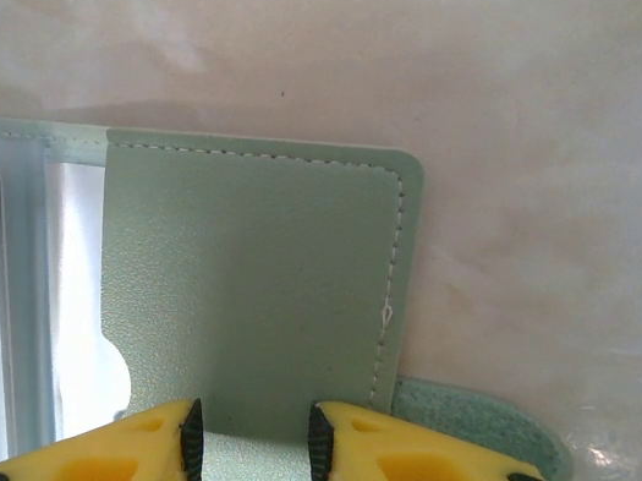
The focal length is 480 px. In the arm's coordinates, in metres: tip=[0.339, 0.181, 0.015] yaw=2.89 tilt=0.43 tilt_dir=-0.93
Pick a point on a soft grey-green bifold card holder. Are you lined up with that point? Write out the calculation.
Soft grey-green bifold card holder: pixel (256, 272)
Going straight down, the gripper lands at: (260, 420)
Error right in the image: about -0.001 m
Error up in the image: about 0.030 m
Image right, in the arm's axes = (cos(yaw), sin(yaw)) = (cos(2.89), sin(2.89)) = (-0.969, 0.249)
Image up, in the arm's axes = (-sin(yaw), cos(yaw)) = (-0.249, -0.969)
Move = error right * image right + error up * image up = -0.001 * (-0.969, 0.249) + 0.030 * (-0.249, -0.969) = (-0.007, -0.029) m
Target = tip + move = (0.339, 0.181) + (-0.007, -0.029) = (0.332, 0.152) m
Distance to move = sqrt((-0.007)^2 + (-0.029)^2) = 0.030 m
Lined up (within 0.02 m)? 0.030 >= 0.02, so no
